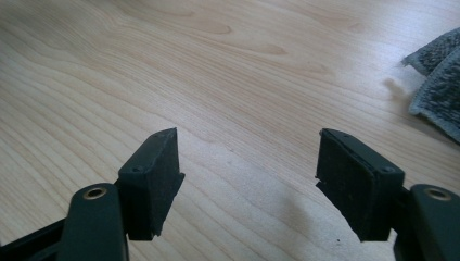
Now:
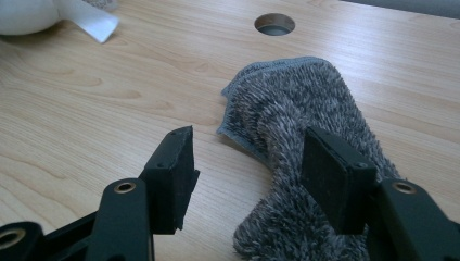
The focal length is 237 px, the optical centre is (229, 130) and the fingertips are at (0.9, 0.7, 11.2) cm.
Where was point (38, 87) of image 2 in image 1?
[156, 28]
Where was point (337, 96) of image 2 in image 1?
out of view
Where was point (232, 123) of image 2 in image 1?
[435, 102]
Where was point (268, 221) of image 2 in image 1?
out of view
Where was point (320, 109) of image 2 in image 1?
out of view
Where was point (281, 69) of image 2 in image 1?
out of view
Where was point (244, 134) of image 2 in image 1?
[454, 118]
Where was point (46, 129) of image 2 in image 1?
[175, 79]
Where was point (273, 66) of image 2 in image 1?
out of view
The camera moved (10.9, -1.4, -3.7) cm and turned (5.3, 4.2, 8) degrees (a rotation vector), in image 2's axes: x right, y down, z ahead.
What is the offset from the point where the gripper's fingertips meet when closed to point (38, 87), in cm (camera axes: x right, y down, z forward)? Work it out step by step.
In image 1: (156, 28)
Lens distortion: small
Corrected for the turn = (156, 28) rotated by (-5.3, -4.2, -8) degrees = (127, 63)
Parallax in x = 127 - 38 = 89 px
Pixels from centre = 127 - 229 = -102 px
Depth = (focal length * move right - pixels from centre * move ahead) / parallax = (237 * 10.9 - (-102) * (-3.7)) / 89 = (2583.3 - 377.4) / 89 = 2205.9 / 89 = 24.8 cm
Right of the camera ≈ -20.3 cm
Down from the camera ≈ -4.5 cm
Offset = (right, down, depth) - fingertips = (-20.3, -4.5, 24.8) - (0.9, 0.7, 11.2) = (-21.2, -5.2, 13.6) cm
Between the fingers? no
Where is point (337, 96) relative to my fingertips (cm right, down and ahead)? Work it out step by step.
In image 1: out of view, so can't triangulate
Depth by eye ≈ 17.0 cm
Right of the camera = (x - centre x) * depth / focal length = (337 - 229) * 17.0 / 237 = 7.7 cm
Down from the camera = (y - centre y) * depth / focal length = (96 - 130) * 17.0 / 237 = -2.4 cm
Offset = (right, down, depth) - fingertips = (7.7, -2.4, 17.0) - (0.9, 0.7, 11.2) = (6.8, -3.1, 5.8) cm
Between the fingers? no
